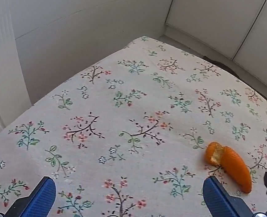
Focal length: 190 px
**Question:** 40 in — is pixel (107,41) closer than that to the camera? Reply YES or NO.
**Answer:** YES

**Question:** Which is the far one, pixel (170,197) or the floral tablecloth located at (99,98)?
**Answer:** floral tablecloth located at (99,98)

**Question:** need distance pixel (261,21) to the floral tablecloth located at (99,98)
[inches] No need to be exact.
**Answer:** 32

**Question:** How much farther away does pixel (261,21) sit than pixel (175,189) in inches? No need to be exact.
**Answer:** 17

**Question:** I need the actual distance from pixel (175,189) to pixel (107,41), not the on-screen one. [inches] No need to be exact.
**Answer:** 21

**Question:** Pixel (185,198) — depth in inches? No need to be exact.
**Answer:** 8

